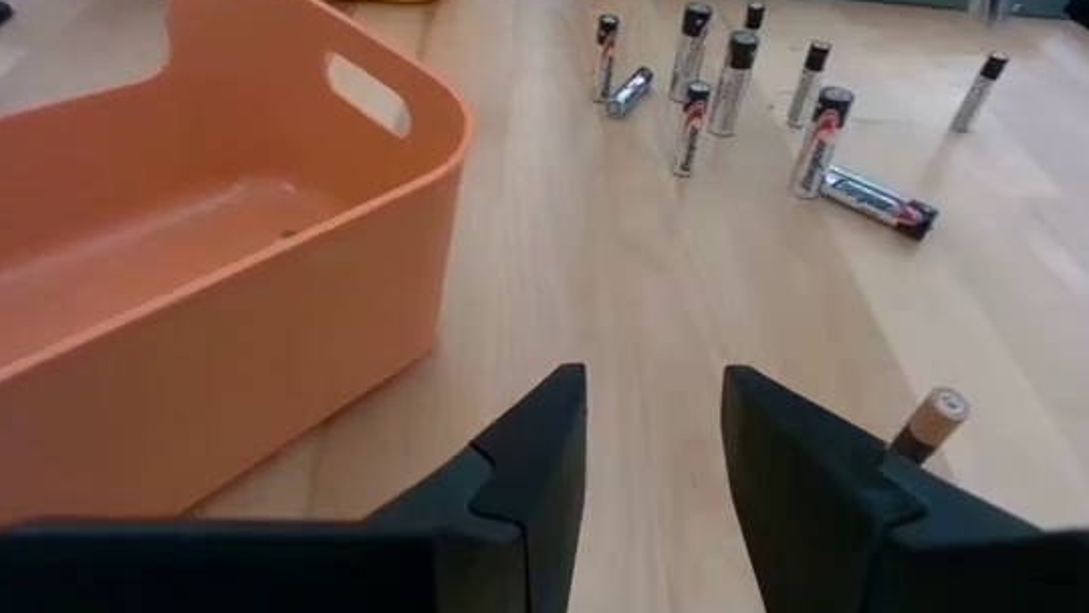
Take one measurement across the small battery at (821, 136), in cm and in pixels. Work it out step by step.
Physical size ≈ 5.0 cm
Opposite edges: (800, 196), (839, 88)
Size in the image = √((839 − 800)² + (196 − 88)²) = 115 px
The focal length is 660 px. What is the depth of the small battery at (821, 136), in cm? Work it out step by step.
Depth = focal length × physical size ÷ size in the image = 660 × 5.0 ÷ 115 = 28.7 cm
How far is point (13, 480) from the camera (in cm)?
11.3
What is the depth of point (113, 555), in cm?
3.6
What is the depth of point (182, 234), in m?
0.235
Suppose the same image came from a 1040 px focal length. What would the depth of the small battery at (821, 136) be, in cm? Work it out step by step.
Depth = focal length × physical size ÷ size in the image = 1040 × 5.0 ÷ 115 = 45.2 cm
